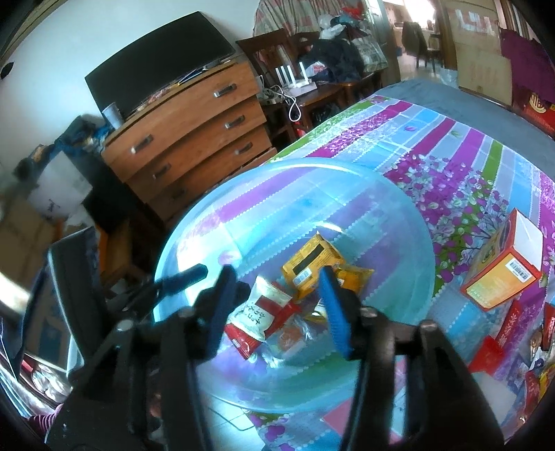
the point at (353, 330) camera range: 7.1 cm
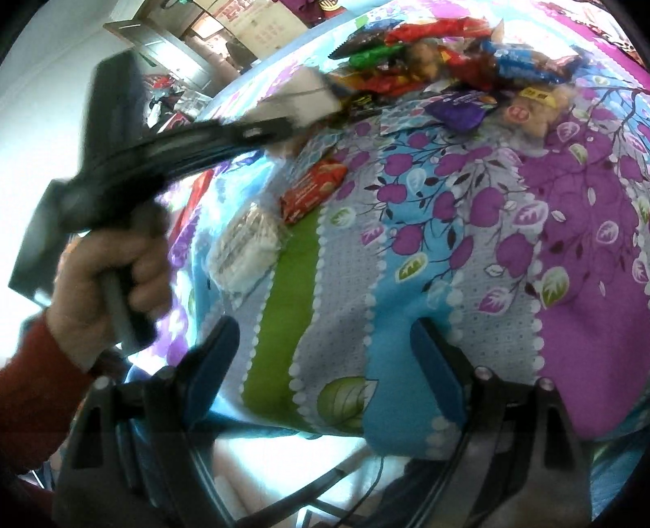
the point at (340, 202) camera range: 16.9 cm
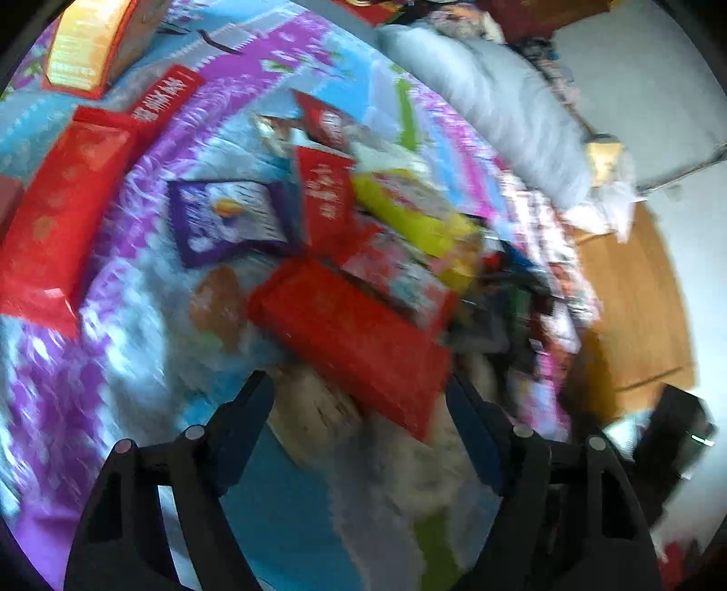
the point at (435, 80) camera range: 57.4 cm
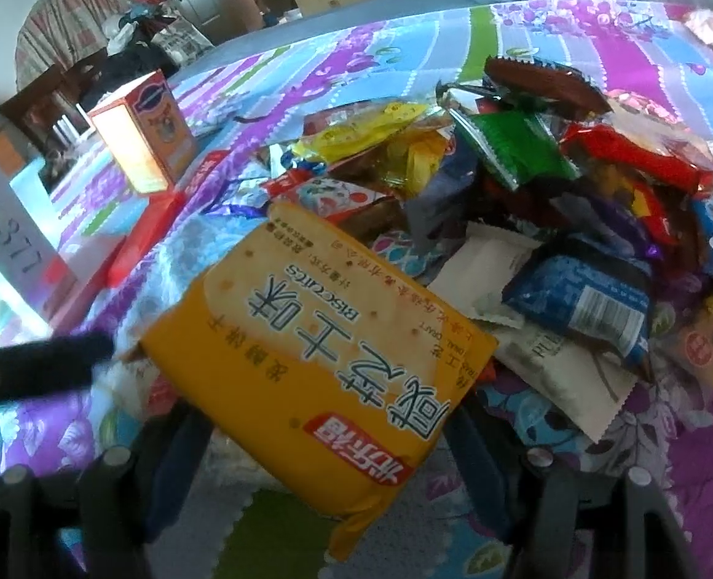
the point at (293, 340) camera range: 9.2 cm
